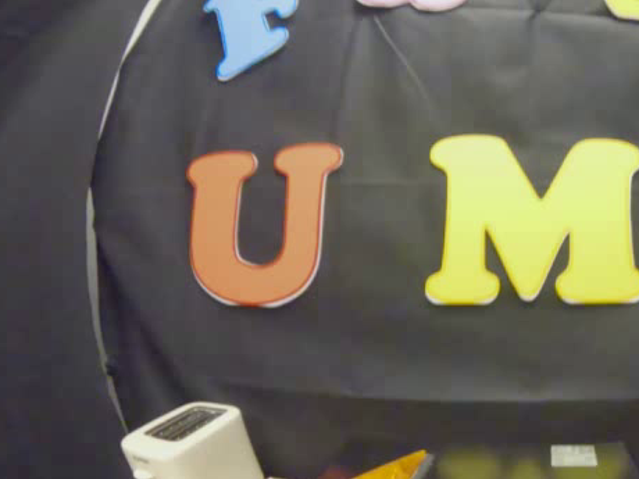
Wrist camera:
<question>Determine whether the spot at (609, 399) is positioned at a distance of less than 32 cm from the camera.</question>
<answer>Nope.</answer>
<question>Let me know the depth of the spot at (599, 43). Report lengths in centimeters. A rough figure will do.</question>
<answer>Roughly 60 cm.</answer>
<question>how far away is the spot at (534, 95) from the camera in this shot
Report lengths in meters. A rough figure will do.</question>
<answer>0.64 m.</answer>
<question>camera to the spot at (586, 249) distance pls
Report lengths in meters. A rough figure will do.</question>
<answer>The depth is 0.58 m.</answer>
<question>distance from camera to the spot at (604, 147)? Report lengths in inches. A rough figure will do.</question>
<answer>It's about 23 in away.</answer>
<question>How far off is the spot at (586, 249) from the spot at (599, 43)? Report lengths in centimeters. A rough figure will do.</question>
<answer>Best guess: 43 cm.</answer>
